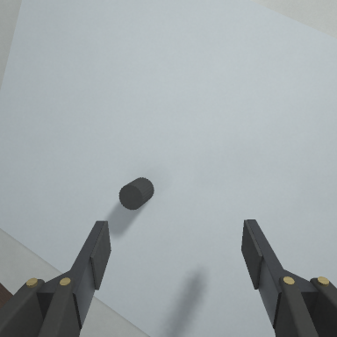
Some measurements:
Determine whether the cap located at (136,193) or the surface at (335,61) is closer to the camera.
surface at (335,61)

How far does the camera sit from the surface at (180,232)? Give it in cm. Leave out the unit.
24

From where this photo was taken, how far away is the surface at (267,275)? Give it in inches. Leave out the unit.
5

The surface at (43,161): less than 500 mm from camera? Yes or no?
Yes

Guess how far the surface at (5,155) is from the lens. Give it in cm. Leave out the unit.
28

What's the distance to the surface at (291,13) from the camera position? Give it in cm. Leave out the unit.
18

